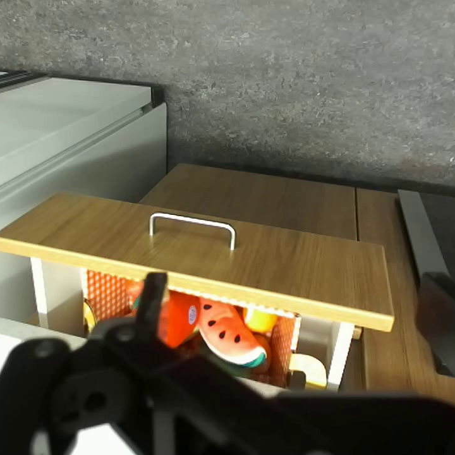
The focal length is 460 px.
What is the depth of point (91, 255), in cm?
51.4
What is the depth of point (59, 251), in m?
0.52
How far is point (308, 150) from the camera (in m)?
1.23
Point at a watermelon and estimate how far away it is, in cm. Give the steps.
Position in the image: (229, 339)
Endpoints: (209, 346), (243, 322)
Apparent size = √((243 − 209)² + (346 − 322)²) = 42 px
Real size ≈ 5.1 cm
Distance = focal length × real size / apparent size = 460 × 5.1 / 42 = 55.9 cm
